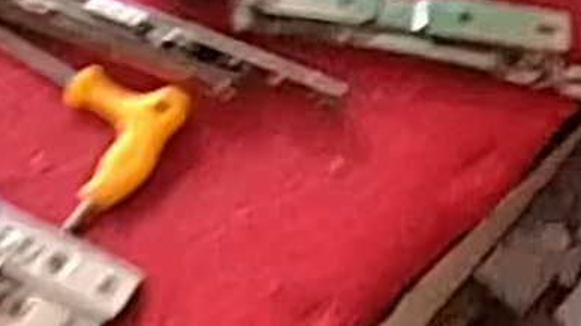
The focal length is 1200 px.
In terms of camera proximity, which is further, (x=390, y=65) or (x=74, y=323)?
(x=390, y=65)

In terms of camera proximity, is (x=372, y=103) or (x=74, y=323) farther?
(x=372, y=103)

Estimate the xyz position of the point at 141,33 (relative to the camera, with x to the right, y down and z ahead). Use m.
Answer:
(-0.060, -0.052, 0.481)

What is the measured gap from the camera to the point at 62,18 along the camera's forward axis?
1.591ft

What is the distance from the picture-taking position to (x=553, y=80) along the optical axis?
0.500 metres

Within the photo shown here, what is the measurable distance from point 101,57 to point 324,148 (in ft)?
0.322

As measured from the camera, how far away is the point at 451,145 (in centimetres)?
48.3

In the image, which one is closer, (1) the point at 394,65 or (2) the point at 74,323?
(2) the point at 74,323

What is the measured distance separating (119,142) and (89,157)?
0.53 inches

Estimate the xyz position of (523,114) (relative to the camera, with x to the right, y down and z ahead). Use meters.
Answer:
(0.097, -0.020, 0.495)

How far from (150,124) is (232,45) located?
0.046 metres

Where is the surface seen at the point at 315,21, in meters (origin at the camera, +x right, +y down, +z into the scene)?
(0.010, -0.058, 0.491)

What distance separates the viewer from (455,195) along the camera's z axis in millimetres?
480

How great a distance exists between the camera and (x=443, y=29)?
490 millimetres

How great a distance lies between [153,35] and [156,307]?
0.110 metres

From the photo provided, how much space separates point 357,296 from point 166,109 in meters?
0.103

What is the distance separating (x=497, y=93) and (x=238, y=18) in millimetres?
112

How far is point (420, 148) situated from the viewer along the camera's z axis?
0.480 meters

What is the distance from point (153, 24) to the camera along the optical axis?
0.481m

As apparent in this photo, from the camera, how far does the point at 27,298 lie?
43.8 cm

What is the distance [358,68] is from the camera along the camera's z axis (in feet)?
1.595
